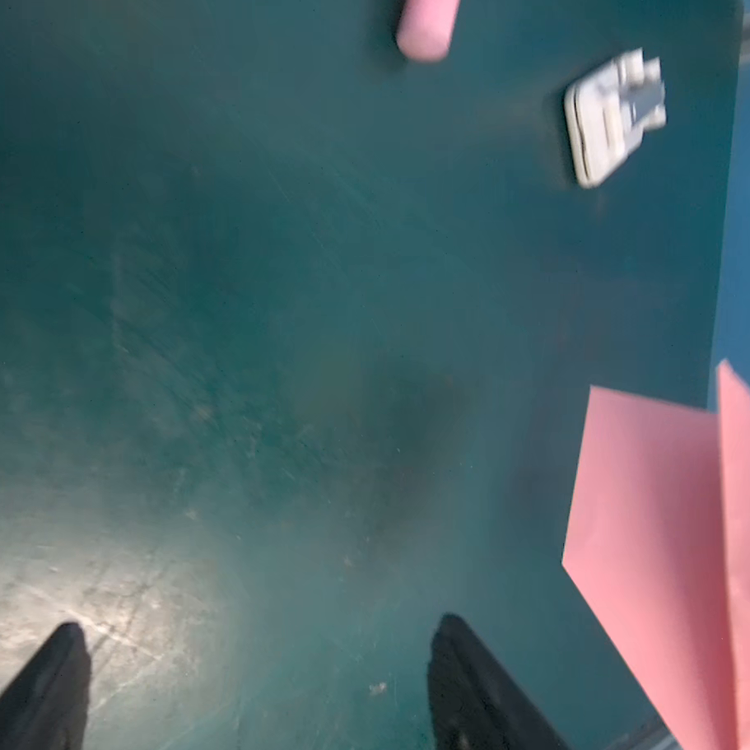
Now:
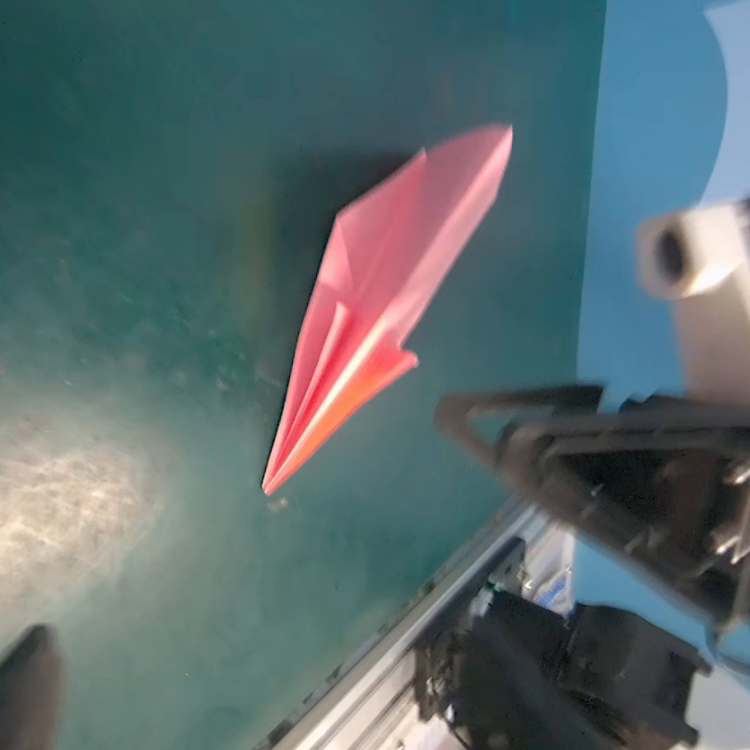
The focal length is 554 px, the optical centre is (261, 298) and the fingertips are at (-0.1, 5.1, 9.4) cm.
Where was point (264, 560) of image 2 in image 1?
[358, 742]
